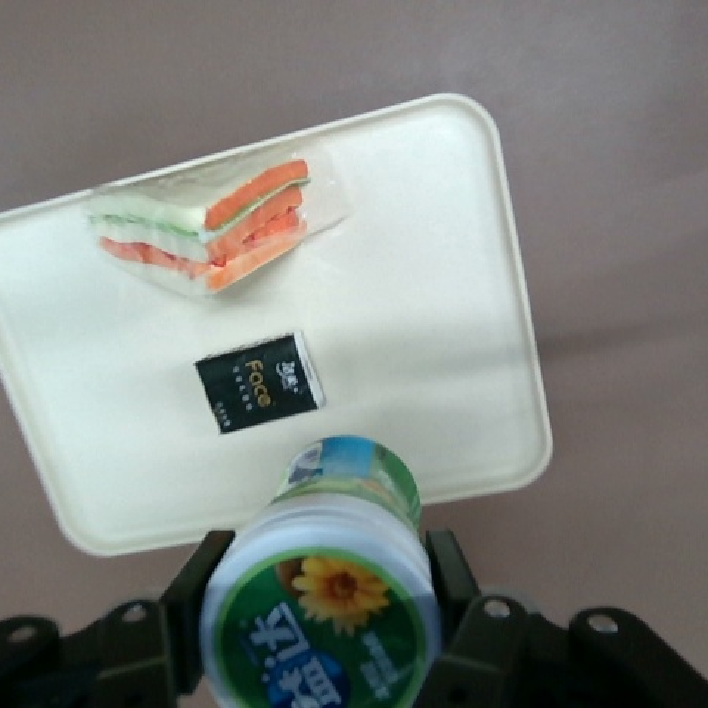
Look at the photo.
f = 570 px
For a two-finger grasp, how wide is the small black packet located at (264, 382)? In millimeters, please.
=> ~52 mm.
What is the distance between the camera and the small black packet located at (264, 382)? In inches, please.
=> ~15.0 in.
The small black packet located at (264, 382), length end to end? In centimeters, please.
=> ~7.4 cm.
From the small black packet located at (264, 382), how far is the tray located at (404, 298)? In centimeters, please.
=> ~11.0 cm.
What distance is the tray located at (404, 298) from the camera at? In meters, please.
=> ~0.388 m.
